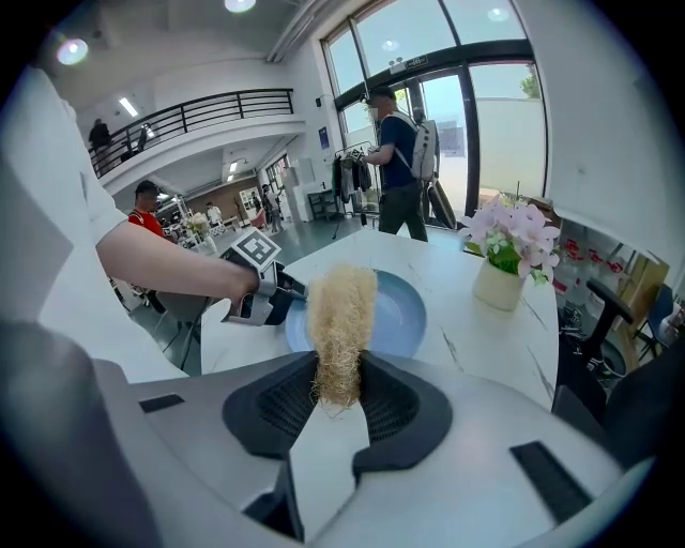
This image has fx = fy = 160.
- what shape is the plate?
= the plate is round.
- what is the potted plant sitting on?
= it's sitting on the white marble-look table.
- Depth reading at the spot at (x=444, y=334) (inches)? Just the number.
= 9.3
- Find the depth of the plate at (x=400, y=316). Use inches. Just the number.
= 11.6
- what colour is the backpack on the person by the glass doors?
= white or light grey
